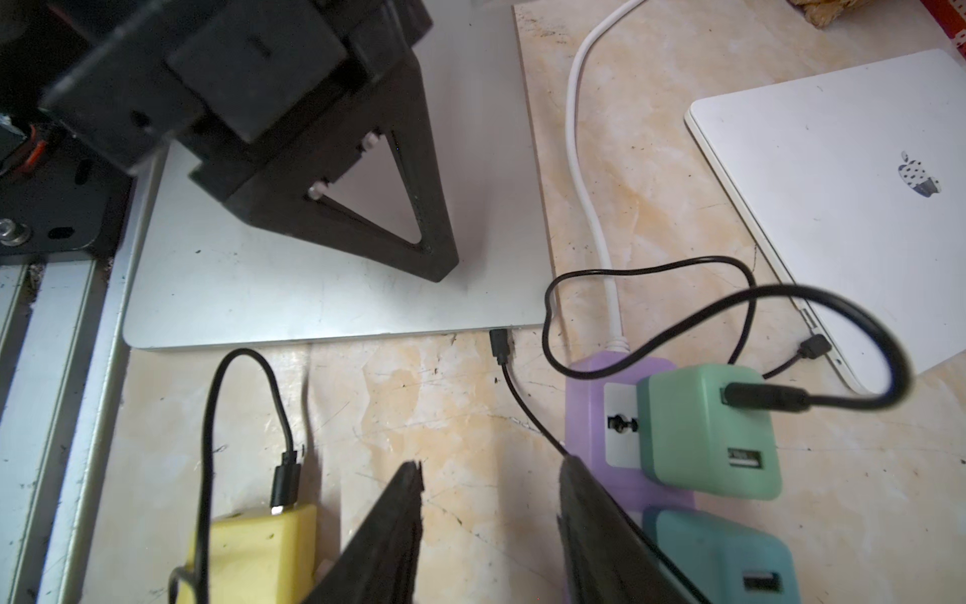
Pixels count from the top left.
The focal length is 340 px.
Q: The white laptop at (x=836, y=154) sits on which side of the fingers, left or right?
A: Right
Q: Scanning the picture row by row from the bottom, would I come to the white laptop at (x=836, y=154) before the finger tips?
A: No
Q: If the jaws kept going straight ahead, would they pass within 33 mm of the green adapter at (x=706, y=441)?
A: No
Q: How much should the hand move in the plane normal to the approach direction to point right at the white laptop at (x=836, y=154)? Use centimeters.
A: 26.6 cm right and 6.4 cm up
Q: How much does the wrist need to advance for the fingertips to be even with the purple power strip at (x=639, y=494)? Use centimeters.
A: Around 3.3 cm
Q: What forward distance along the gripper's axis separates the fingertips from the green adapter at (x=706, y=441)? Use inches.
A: Around 0.7 in
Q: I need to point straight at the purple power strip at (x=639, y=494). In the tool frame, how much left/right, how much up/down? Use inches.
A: 2.6 in right and 1.9 in down
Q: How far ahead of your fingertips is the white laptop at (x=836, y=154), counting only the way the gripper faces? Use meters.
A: Around 0.215 m
